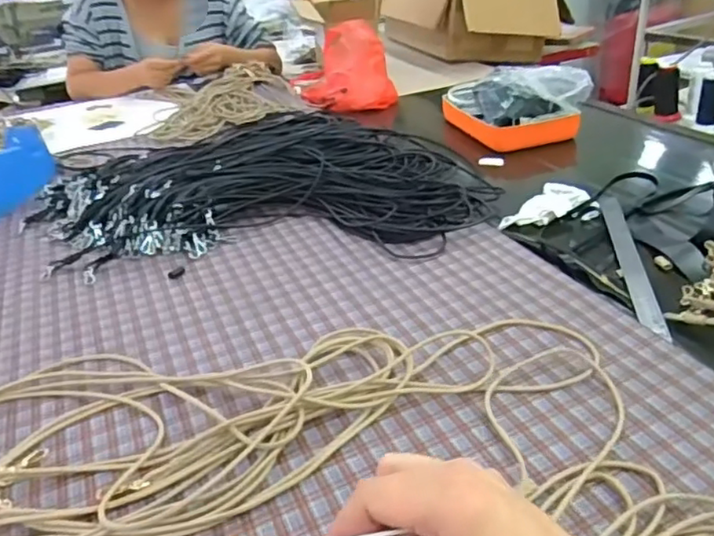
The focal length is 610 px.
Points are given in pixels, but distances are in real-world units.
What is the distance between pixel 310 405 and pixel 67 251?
1.732 ft

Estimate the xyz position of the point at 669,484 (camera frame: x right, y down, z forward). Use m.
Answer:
(0.225, 0.156, 0.427)

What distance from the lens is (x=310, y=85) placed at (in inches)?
59.71

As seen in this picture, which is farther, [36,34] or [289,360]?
[36,34]

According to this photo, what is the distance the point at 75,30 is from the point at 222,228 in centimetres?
113.4

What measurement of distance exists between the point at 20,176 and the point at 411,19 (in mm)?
1170

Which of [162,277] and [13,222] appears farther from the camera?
[13,222]

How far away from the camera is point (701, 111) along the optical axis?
1245 millimetres

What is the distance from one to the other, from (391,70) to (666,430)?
5.663 feet

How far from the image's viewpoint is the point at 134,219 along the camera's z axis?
2.857 feet

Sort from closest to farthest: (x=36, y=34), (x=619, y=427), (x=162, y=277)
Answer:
(x=619, y=427) → (x=162, y=277) → (x=36, y=34)

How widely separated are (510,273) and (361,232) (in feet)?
0.712

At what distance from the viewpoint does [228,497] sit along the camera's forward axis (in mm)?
476

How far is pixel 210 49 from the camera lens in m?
1.646

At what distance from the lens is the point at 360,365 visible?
589mm

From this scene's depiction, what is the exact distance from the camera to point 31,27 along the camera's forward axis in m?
2.347

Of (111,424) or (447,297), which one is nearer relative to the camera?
(111,424)

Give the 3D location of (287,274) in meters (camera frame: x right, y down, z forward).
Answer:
(-0.086, 0.008, 0.763)

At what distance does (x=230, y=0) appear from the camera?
177.3 centimetres

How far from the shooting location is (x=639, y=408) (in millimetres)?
494

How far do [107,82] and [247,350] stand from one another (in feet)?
4.419

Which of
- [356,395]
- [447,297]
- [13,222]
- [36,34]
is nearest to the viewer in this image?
[356,395]

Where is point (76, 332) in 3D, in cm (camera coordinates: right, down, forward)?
(-31.6, 7.2, 70.8)
